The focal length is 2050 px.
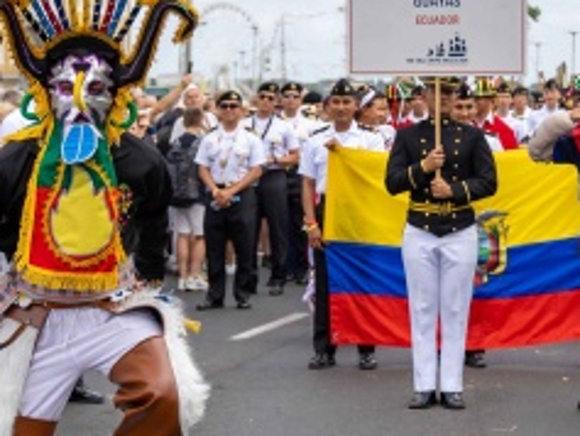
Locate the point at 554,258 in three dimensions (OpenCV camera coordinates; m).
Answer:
(1.87, 0.29, 14.45)

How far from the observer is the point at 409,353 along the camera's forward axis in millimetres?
15041

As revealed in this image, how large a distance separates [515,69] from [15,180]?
326 inches

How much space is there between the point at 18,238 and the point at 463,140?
5.30m

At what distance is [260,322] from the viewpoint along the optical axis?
1724 centimetres

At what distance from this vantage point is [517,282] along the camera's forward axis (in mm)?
14272

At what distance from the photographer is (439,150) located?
11671 mm

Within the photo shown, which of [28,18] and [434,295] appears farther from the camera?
[434,295]

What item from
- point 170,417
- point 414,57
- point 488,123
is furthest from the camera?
point 488,123

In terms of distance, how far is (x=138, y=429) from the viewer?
6.78m

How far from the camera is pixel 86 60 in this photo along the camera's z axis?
7.04 meters

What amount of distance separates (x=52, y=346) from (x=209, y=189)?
1175 cm

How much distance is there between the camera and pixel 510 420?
11.3 metres

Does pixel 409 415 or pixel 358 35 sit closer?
pixel 409 415

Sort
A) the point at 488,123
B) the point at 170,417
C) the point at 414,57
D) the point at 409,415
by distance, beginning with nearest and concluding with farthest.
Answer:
1. the point at 170,417
2. the point at 409,415
3. the point at 414,57
4. the point at 488,123

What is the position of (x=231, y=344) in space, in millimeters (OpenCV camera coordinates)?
(-444, 953, 15500)

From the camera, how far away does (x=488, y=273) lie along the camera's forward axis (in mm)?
14251

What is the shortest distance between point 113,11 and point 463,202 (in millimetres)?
4952

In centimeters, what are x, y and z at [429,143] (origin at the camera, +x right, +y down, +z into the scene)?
(82, -44, 1202)

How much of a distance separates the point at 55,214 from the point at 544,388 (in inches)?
253

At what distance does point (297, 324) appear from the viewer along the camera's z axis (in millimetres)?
17061

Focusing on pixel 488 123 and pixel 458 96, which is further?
pixel 488 123

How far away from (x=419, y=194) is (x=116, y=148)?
4946 mm
